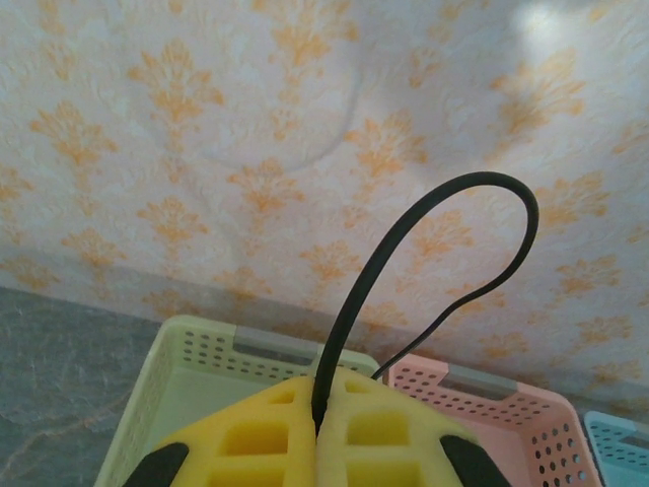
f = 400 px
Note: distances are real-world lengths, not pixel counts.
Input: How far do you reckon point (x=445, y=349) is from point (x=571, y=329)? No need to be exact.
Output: 5 inches
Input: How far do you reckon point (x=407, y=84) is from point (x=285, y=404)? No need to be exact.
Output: 8 inches
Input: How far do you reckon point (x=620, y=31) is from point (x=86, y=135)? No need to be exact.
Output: 13 inches
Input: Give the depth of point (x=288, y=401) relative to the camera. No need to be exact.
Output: 3 inches
